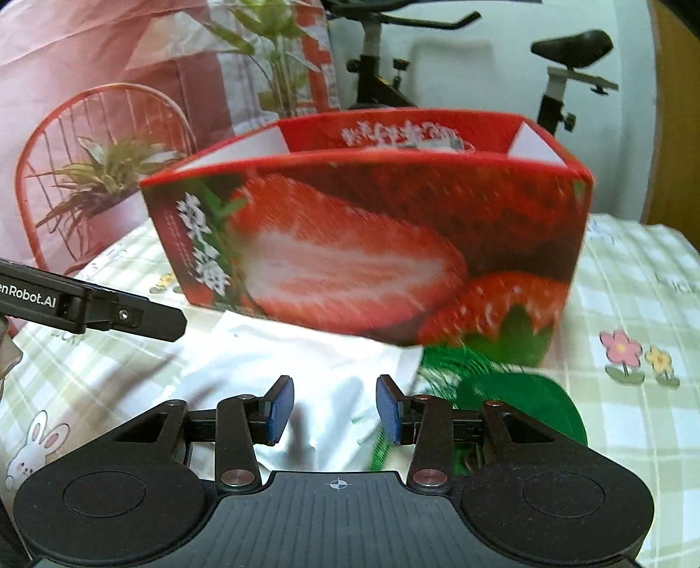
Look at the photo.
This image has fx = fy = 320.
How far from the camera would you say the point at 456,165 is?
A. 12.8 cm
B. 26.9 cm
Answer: A.
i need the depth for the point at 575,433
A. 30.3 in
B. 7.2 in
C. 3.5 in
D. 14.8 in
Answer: C.
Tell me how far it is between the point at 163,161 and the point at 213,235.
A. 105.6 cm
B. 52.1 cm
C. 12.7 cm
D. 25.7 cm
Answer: B.
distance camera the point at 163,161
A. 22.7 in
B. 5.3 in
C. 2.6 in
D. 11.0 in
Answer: A.
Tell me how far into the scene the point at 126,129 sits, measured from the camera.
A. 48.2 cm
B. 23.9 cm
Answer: A.
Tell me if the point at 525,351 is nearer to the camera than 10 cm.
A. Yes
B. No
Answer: B.
